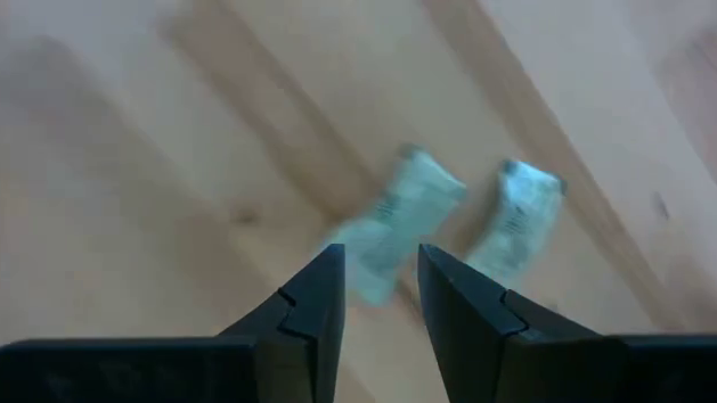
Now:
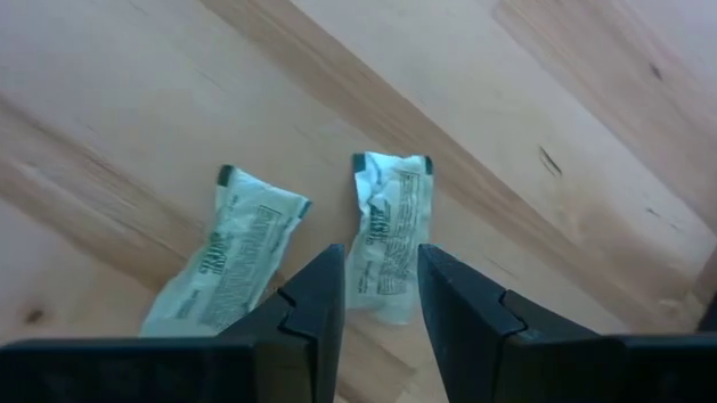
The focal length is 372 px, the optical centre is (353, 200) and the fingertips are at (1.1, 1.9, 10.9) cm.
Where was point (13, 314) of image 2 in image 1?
[231, 212]
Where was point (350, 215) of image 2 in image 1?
[491, 207]
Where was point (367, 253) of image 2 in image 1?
[497, 239]
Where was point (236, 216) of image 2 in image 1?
[412, 186]
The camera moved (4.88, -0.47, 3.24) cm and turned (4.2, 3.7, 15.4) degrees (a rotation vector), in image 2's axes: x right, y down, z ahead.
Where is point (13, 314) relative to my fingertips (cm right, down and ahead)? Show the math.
Match in image 1: (231, 212)
Lens distortion: small
Corrected for the turn = (231, 212) rotated by (-4.2, -3.7, -15.4) degrees = (215, 276)
Disparity in x = 215 - 13 = 202 px
Pixels from centre = 215 - 353 = -138 px
Depth = (focal length * move right - pixels from centre * move ahead) / disparity = (372 * 4.88 - (-138) * 3.24) / 202 = (1815.36 - (-447.12)) / 202 = 2262.48 / 202 = 11.2 cm
Right of the camera ≈ -10.4 cm
Down from the camera ≈ 3.5 cm
Offset = (right, down, depth) - fingertips = (-10.4, 3.5, 11.2) - (1.1, 1.9, 10.9) = (-11.5, 1.6, 0.3) cm
Between the fingers? no
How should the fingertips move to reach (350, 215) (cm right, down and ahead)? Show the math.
Match in image 1: (491, 207)
Lens distortion: small
Corrected for the turn = (491, 207) rotated by (-4.2, -3.7, -15.4) degrees = (465, 201)
Disparity in x = 465 - 350 = 115 px
Pixels from centre = 465 - 353 = 112 px
Depth = (focal length * move right - pixels from centre * move ahead) / disparity = (372 * 4.88 - 112 * 3.24) / 115 = (1815.36 - 362.88) / 115 = 1452.48 / 115 = 12.6 cm
Right of the camera = (x - centre x) * depth / focal length = (350 - 353) * 12.6 / 372 = -0.1 cm
Down from the camera = (y - centre y) * depth / focal length = (215 - 200) * 12.6 / 372 = 0.5 cm
Offset = (right, down, depth) - fingertips = (-0.1, 0.5, 12.6) - (1.1, 1.9, 10.9) = (-1.2, -1.4, 1.7) cm
Between the fingers? no
